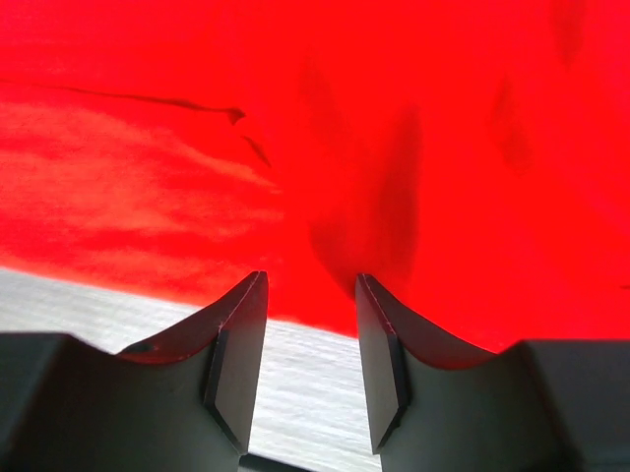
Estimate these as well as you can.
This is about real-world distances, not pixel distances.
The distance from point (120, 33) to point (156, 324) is 16.0 centimetres.
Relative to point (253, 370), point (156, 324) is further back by 11.8 centimetres.
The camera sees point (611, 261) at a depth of 14.5 centimetres.
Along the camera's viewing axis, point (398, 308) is 10.4 centimetres out.
